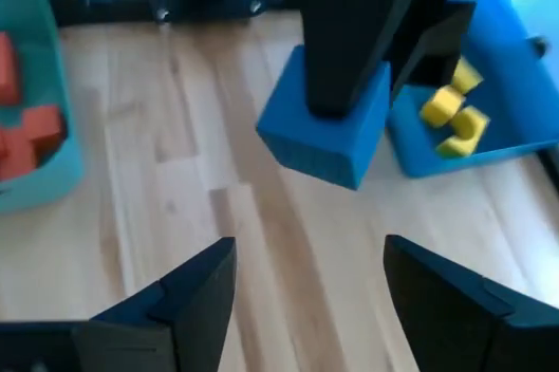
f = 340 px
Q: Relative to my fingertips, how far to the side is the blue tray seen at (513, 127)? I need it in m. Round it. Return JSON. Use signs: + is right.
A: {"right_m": 0.28}
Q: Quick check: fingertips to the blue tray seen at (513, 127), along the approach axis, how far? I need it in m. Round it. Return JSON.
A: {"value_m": 0.34}
